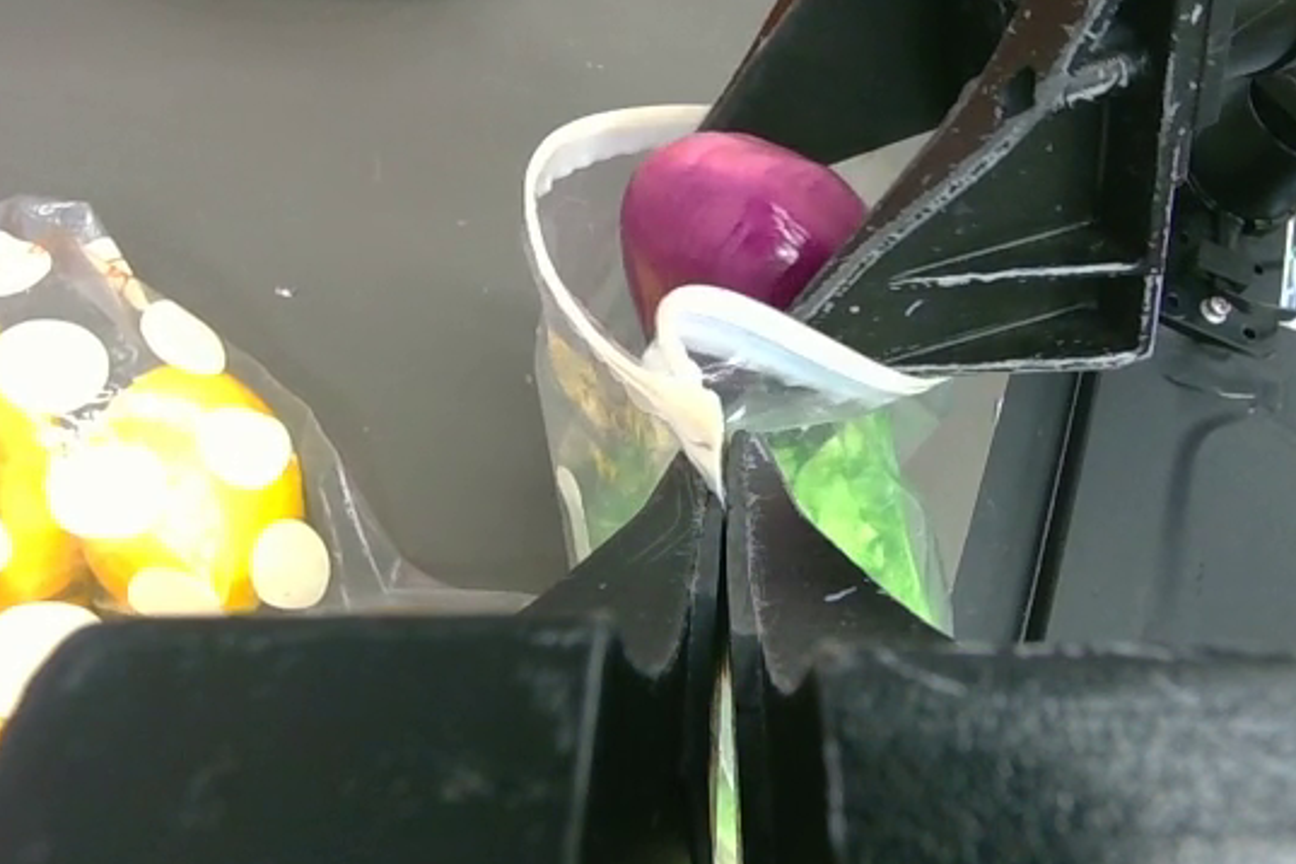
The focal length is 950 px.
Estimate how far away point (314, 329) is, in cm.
38.2
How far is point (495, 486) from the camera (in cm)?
36.8
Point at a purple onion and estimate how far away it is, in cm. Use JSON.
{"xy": [737, 213], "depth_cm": 20.0}
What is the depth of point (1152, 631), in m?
0.386
